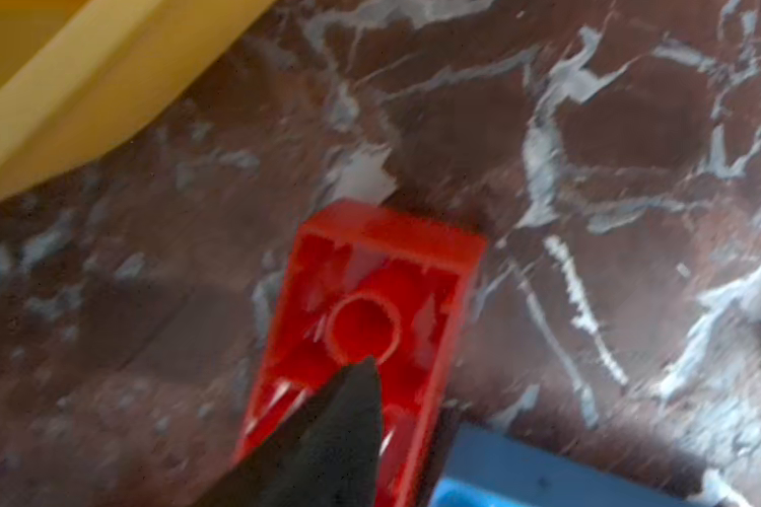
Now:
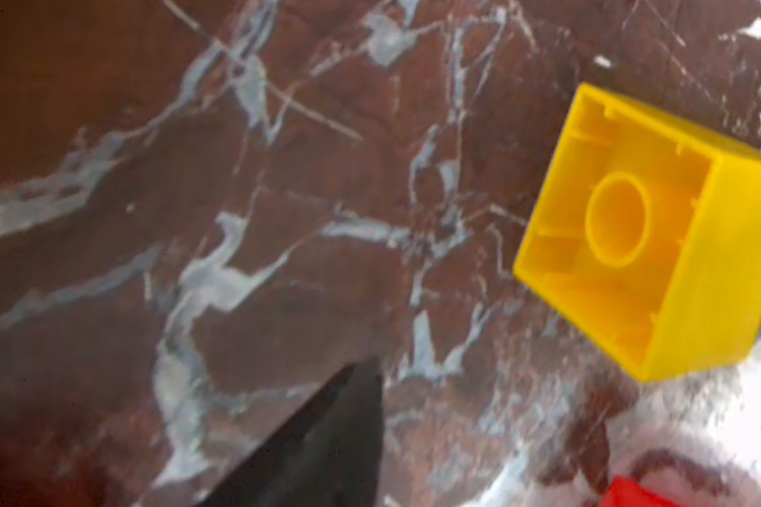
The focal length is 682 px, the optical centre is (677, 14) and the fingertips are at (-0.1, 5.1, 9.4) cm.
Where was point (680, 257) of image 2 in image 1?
out of view
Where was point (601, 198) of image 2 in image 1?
out of view
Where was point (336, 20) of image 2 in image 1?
out of view
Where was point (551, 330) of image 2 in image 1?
out of view
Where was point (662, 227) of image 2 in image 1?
out of view
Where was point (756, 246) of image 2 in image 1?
out of view
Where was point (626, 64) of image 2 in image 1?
out of view
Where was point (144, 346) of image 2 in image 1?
[519, 120]
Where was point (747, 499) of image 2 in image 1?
out of view
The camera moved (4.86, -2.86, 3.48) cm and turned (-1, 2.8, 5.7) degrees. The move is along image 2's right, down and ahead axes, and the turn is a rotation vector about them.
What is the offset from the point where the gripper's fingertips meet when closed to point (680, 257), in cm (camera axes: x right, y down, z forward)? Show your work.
Match in image 1: out of view, so can't triangulate
Estimated depth ≈ 9.5 cm
Right of the camera ≈ 0.0 cm
Down from the camera ≈ 3.2 cm
Offset = (right, down, depth) − fingertips = (0.0, 3.2, 9.5) − (-0.1, 5.1, 9.4) = (0.1, -1.9, 0.1) cm
If I closed now, would that point be between the fingertips? maybe
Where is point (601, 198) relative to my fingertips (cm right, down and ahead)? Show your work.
Match in image 1: out of view, so can't triangulate
Estimated depth ≈ 10.8 cm
Right of the camera ≈ -1.2 cm
Down from the camera ≈ 2.7 cm
Offset = (right, down, depth) − fingertips = (-1.2, 2.7, 10.8) − (-0.1, 5.1, 9.4) = (-1.1, -2.4, 1.4) cm
If I closed now, would that point be between the fingertips? no
